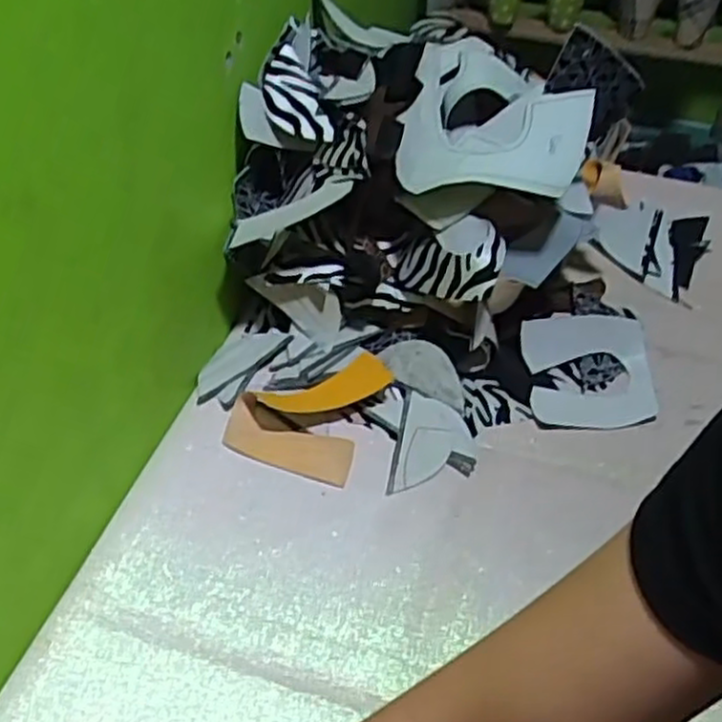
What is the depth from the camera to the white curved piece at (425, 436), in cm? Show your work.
Edges: (413, 390), (413, 487)
Actual span parallel to the image plane ≈ 8.9 cm
Apparent span = 487 − 390 = 97 px
Focal length ≈ 760 px
Depth = focal length × actual span / apparent span = 760 × 8.9 / 97 = 69.7 cm
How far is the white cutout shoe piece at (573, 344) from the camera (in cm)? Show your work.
Edges: (525, 363), (648, 364)
Actual span parallel to the image plane ≈ 12.1 cm
Apparent span = √((648 − 525)² + (364 − 363)²) = 123 px
Depth = focal length × actual span / apparent span = 760 × 12.1 / 123 = 74.8 cm
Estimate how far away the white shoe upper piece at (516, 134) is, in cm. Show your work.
Edges: (397, 119), (591, 118)
Actual span parallel to the image plane ≈ 17.8 cm
Apparent span = √((591 − 397)² + (119 − 118)²) = 194 px
Depth = focal length × actual span / apparent span = 760 × 17.8 / 194 = 69.7 cm
